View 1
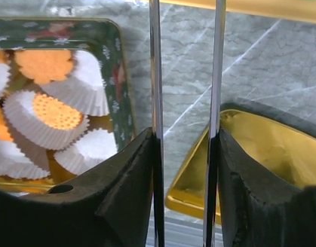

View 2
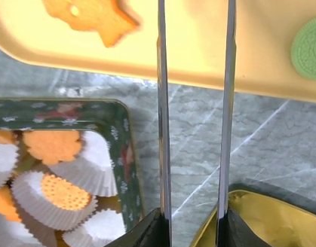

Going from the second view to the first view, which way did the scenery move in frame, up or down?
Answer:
up
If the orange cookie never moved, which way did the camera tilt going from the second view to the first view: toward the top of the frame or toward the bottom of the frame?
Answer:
toward the bottom of the frame
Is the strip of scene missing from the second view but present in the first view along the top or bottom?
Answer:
bottom
